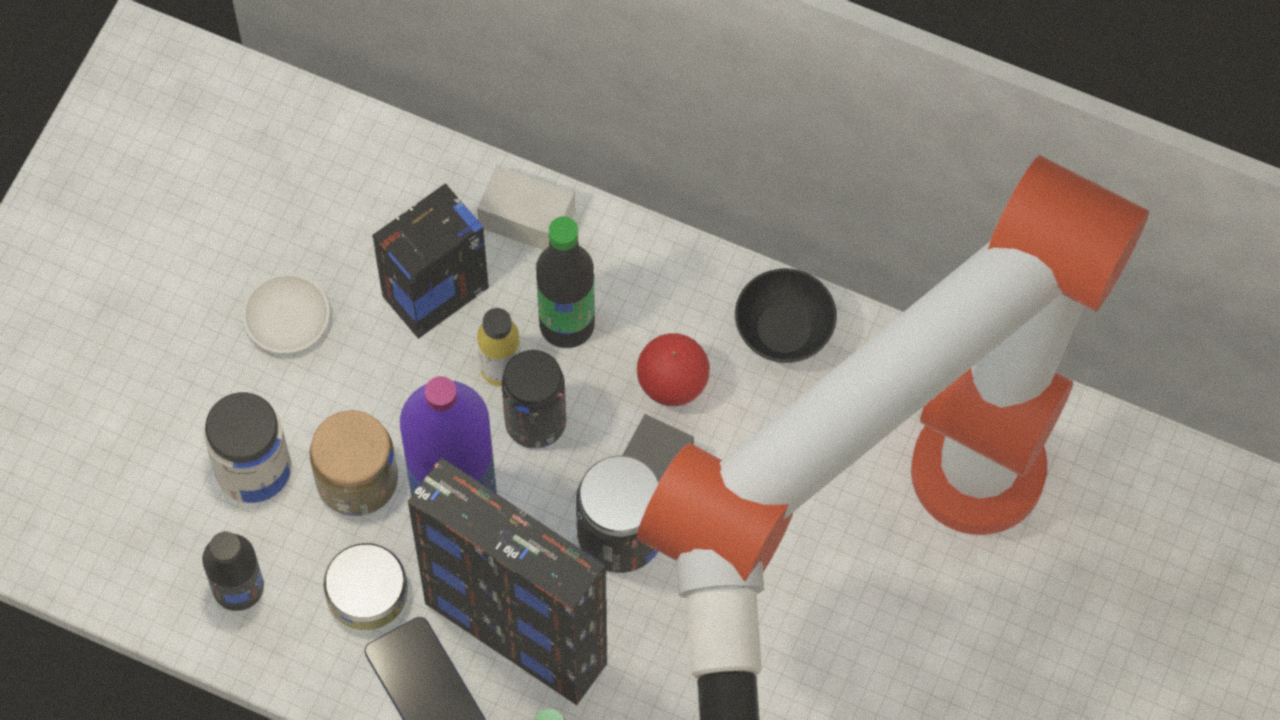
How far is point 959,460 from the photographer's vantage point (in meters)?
3.360

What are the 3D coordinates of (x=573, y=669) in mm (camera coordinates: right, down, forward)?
(-65, 303, 3260)

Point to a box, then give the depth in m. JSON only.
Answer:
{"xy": [431, 260], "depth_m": 3.390}

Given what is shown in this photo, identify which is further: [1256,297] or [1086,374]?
[1086,374]

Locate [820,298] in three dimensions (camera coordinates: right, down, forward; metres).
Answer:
(0.191, -0.065, 3.521)

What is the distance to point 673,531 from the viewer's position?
10.312ft

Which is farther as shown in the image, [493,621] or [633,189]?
[633,189]

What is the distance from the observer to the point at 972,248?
383.1 cm

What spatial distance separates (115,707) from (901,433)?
3.730 feet

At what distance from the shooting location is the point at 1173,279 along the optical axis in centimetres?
368.7

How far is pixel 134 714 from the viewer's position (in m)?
4.062

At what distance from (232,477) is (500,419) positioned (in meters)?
0.294

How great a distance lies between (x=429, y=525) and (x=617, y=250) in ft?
1.723

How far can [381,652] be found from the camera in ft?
11.092

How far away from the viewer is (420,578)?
3.336 metres

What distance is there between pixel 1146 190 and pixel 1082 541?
388 millimetres

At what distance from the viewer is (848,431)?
3.122 metres
